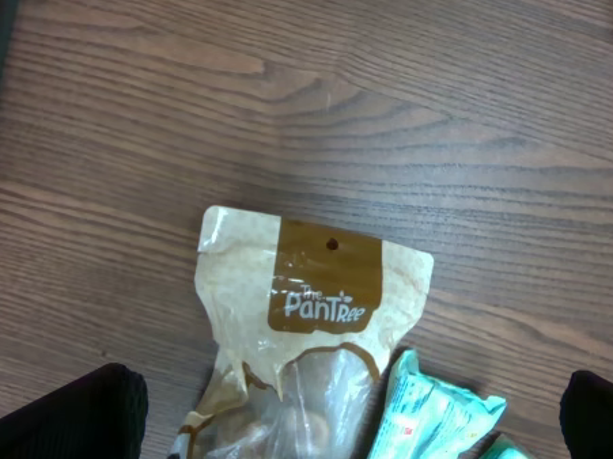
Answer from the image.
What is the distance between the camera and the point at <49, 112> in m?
That's 0.308 m.

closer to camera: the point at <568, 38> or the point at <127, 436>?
I'd say the point at <127, 436>.

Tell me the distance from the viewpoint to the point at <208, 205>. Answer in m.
It's 0.306 m away.

